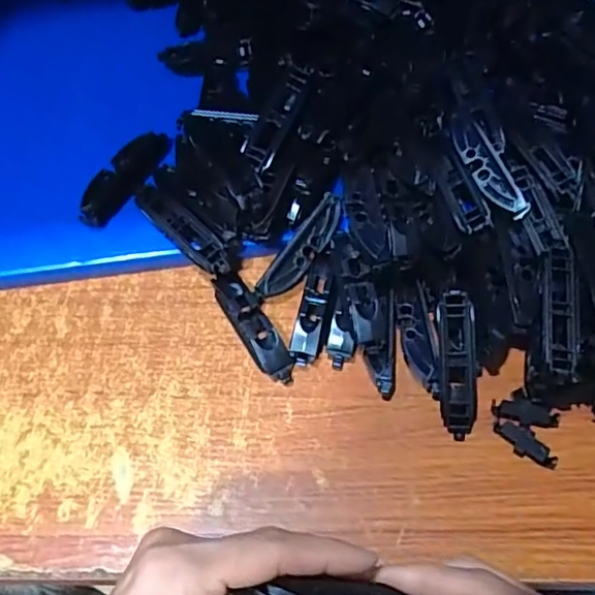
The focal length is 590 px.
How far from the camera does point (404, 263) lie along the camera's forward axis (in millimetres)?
345

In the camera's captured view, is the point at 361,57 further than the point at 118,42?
No

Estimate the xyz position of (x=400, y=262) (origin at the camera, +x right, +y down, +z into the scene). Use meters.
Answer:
(0.060, -0.020, 0.344)

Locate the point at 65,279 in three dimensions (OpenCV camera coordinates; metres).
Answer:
(-0.147, -0.011, 0.375)

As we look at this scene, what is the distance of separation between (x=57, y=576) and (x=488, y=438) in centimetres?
23.5

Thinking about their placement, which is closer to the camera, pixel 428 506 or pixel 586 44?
pixel 428 506

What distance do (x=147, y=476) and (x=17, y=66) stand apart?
341 millimetres

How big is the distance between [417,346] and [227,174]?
0.487ft

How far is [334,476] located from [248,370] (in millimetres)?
79

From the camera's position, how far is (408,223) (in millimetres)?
344

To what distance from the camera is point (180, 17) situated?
0.470 metres

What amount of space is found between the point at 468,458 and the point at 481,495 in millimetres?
20

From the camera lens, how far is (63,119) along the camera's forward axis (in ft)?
1.606

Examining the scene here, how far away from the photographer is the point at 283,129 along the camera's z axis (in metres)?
0.362

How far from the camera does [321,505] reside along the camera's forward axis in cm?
31.1

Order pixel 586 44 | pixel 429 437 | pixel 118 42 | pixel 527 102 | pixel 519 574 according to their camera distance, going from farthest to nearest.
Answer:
pixel 118 42 → pixel 586 44 → pixel 527 102 → pixel 429 437 → pixel 519 574

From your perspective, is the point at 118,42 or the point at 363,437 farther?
the point at 118,42

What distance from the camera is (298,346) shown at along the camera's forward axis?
0.345 m

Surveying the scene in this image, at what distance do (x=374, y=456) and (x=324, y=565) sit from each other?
0.114 meters

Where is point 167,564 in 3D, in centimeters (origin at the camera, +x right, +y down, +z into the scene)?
(-4.4, 9.1, 20.1)

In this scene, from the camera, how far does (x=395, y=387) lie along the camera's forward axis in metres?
0.346

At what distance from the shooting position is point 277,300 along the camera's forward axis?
374mm

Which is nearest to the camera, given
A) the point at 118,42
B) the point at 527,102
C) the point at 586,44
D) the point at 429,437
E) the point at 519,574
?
the point at 519,574
